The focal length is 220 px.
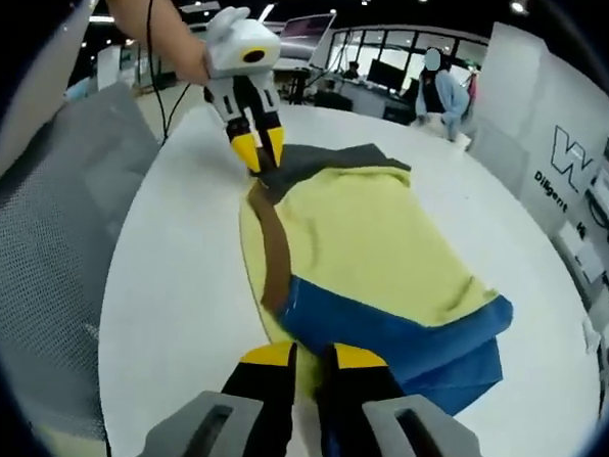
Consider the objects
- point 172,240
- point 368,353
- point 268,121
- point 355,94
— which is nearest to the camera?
point 368,353

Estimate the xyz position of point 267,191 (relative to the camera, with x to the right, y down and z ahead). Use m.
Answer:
(-0.042, -0.042, 0.239)

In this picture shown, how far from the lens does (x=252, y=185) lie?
0.251 m

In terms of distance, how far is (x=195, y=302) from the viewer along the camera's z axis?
0.141 meters

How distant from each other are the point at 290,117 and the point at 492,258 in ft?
1.717

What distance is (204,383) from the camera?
0.101m

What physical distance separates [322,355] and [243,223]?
139mm

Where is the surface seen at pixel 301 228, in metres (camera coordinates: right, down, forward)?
(-0.002, 0.000, 0.210)

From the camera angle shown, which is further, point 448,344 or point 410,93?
point 410,93

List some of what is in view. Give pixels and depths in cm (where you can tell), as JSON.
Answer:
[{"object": "garment", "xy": [368, 244], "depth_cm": 21.0}, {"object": "person", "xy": [450, 86]}, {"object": "brown band", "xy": [274, 249]}, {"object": "table", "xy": [174, 295], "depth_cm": 14.1}]

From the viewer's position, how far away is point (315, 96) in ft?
8.113

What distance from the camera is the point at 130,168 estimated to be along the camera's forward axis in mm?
234

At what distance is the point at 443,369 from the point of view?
10.5 cm

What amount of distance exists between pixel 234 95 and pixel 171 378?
0.278 meters

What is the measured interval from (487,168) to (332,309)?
1.252 meters

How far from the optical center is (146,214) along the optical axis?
0.643 feet

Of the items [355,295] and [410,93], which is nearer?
[355,295]

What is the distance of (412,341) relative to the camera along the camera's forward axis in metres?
0.117
